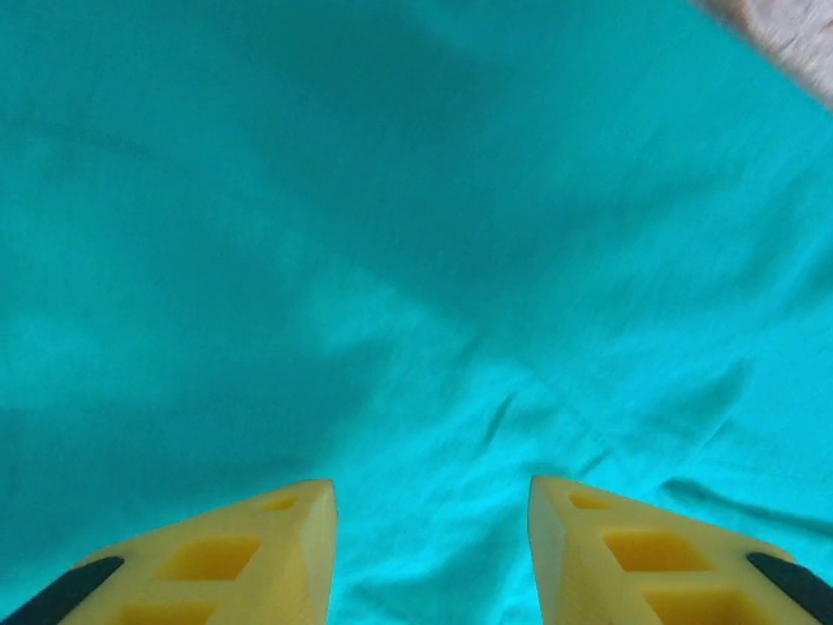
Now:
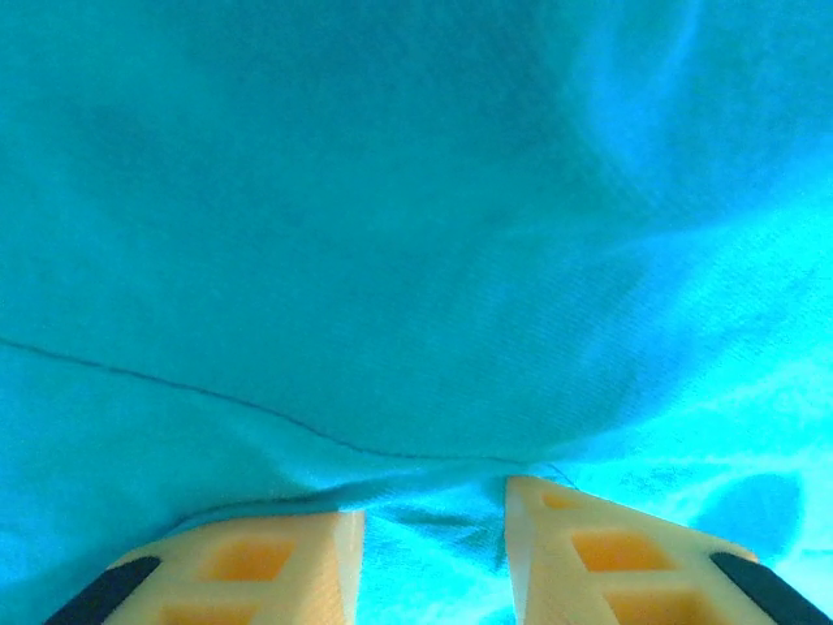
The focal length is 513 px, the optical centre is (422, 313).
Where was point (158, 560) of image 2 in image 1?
on the gripper
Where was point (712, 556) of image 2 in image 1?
on the gripper
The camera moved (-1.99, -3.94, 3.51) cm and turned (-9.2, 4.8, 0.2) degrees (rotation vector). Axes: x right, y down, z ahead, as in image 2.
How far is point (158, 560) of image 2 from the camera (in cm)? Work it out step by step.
Match in image 1: it moves with the camera, so can't triangulate
Estimated depth: about 6.3 cm
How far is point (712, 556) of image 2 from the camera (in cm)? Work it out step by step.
Match in image 1: it moves with the camera, so can't triangulate
Estimated depth: about 6.2 cm
